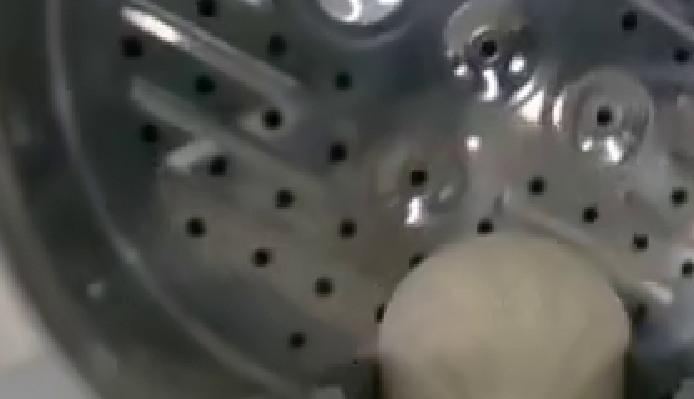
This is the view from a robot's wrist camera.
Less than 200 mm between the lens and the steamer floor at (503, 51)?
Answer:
Nope.
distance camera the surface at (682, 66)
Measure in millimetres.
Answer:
298 mm.
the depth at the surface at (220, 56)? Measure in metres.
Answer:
Roughly 0.284 m.
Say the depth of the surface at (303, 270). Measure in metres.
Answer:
0.303 m or so.
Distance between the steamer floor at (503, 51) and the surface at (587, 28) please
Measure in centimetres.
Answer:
My estimate is 3.4 cm.
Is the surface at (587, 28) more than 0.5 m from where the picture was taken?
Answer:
Nope.
